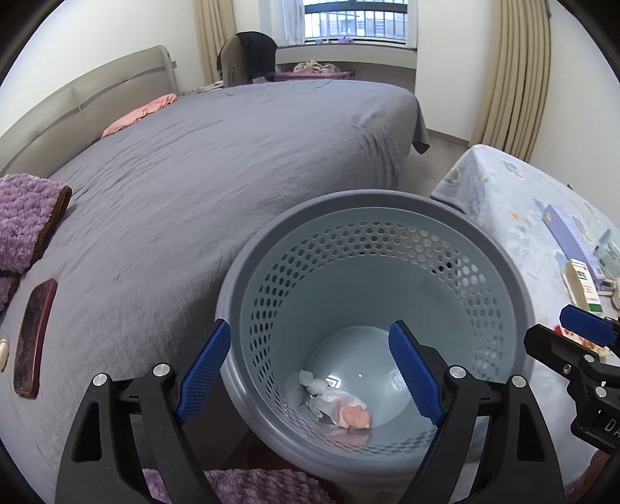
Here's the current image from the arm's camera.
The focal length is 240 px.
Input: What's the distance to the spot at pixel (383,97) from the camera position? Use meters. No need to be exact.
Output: 0.62m
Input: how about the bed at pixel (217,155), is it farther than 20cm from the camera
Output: yes
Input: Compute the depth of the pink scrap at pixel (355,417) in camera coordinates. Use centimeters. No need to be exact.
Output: 28cm
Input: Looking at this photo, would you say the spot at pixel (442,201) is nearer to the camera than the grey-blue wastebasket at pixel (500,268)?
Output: no
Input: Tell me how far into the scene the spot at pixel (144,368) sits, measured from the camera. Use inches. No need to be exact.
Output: 6in
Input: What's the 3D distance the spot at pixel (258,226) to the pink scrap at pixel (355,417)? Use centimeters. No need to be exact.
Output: 29cm
